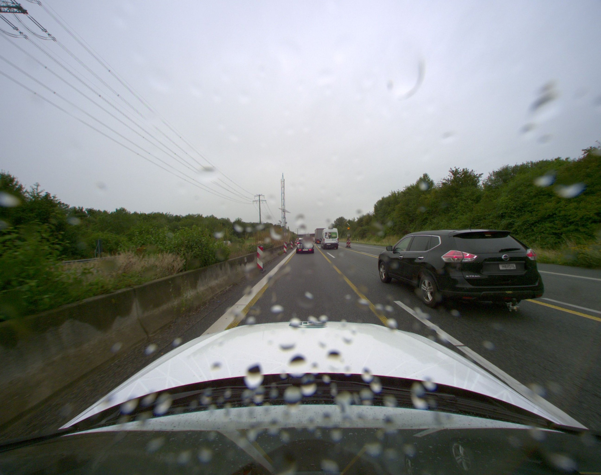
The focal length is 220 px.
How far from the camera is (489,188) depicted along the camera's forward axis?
26074 mm

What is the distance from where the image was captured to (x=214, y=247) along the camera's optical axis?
6.76 metres

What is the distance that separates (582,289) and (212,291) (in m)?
9.85

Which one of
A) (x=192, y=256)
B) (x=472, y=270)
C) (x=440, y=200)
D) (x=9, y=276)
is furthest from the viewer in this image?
(x=440, y=200)

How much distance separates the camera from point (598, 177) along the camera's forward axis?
550 inches

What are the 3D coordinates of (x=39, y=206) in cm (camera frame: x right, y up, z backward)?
(-2391, 263, -2028)

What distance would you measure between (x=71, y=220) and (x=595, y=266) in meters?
38.1

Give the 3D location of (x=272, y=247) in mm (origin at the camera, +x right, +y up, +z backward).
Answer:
(-2530, -904, -17642)

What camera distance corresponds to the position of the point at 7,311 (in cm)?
208

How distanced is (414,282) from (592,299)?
3.95 meters

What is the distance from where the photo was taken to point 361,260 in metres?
14.7

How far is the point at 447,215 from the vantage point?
2986 cm

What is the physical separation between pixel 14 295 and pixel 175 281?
7.35 feet

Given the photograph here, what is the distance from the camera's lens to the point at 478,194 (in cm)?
2608

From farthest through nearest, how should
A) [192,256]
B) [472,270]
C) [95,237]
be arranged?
1. [95,237]
2. [192,256]
3. [472,270]

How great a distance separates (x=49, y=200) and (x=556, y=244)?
40.8 metres

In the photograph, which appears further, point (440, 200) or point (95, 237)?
point (440, 200)

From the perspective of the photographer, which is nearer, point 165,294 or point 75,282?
point 75,282

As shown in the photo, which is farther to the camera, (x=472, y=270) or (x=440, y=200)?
(x=440, y=200)

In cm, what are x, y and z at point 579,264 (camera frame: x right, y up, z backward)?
(1257, -130, -1028)

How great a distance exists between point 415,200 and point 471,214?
16261 mm

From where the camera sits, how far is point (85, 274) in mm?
3145

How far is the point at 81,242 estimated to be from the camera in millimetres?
25348
